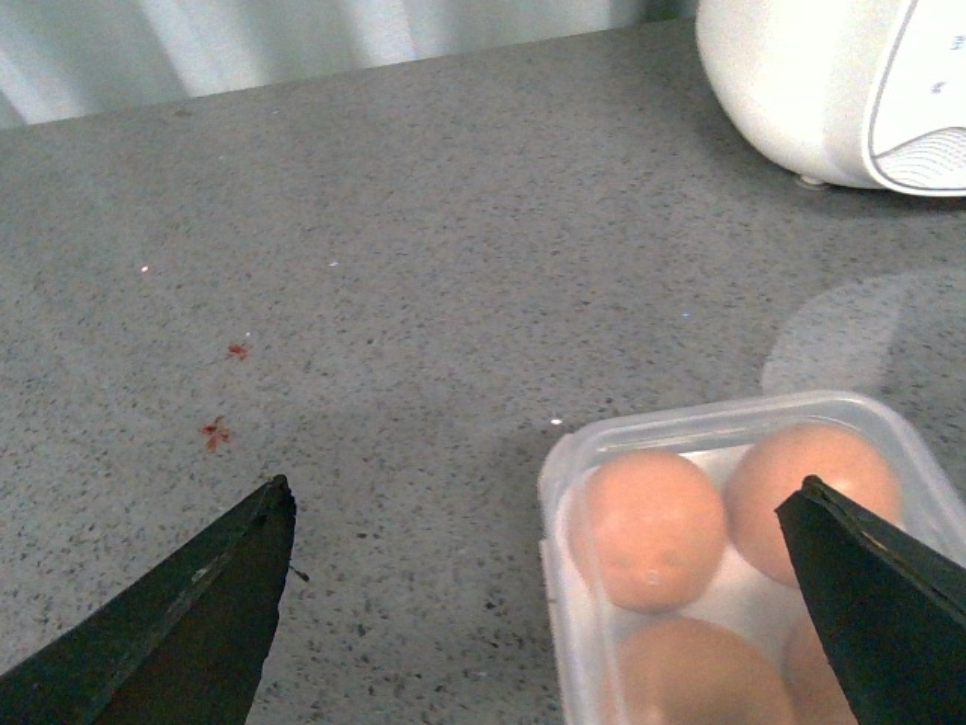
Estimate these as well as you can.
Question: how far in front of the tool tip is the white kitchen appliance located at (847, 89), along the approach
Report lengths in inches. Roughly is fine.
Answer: The white kitchen appliance located at (847, 89) lies ahead of the gripper tips, along the gripper axis, by 8 in.

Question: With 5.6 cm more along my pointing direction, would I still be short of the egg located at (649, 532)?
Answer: No

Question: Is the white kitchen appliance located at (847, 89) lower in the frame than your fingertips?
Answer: No.

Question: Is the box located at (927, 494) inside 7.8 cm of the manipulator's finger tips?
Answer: No

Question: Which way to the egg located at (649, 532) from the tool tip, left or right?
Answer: The egg located at (649, 532) lies to the gripper's right.

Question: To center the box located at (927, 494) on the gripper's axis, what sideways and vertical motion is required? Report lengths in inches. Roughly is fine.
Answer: To center the box located at (927, 494) on the tool axis, the gripper moves 4 in right and 1 in down.

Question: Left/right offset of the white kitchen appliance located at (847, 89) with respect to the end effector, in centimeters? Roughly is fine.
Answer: I need to move sideways to line up with the white kitchen appliance located at (847, 89), and the move is 14 cm right.

